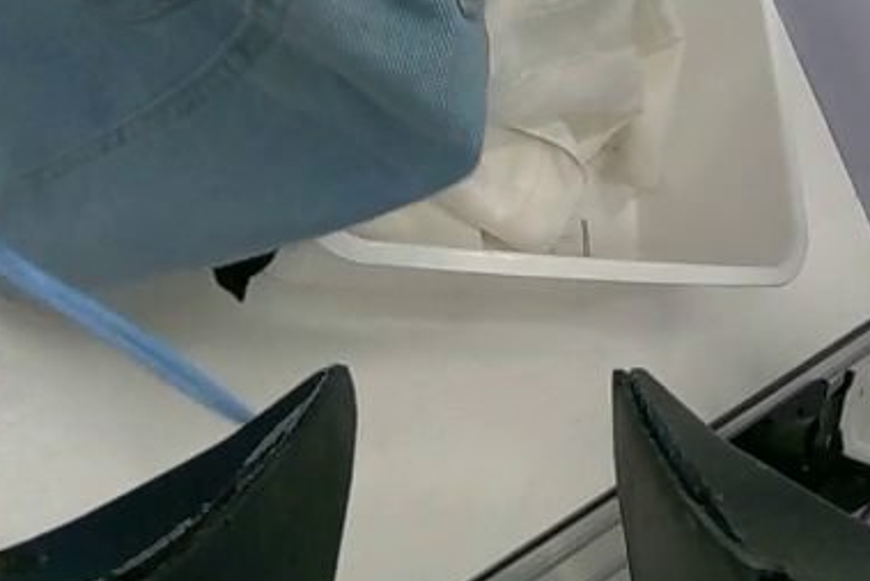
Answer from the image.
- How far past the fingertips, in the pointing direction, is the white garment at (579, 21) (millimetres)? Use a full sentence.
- Looking down the gripper's axis, the fingertips are behind the white garment at (579, 21) by 354 mm.
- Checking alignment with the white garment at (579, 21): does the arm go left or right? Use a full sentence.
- The lateral correction needed for the white garment at (579, 21) is to the right.
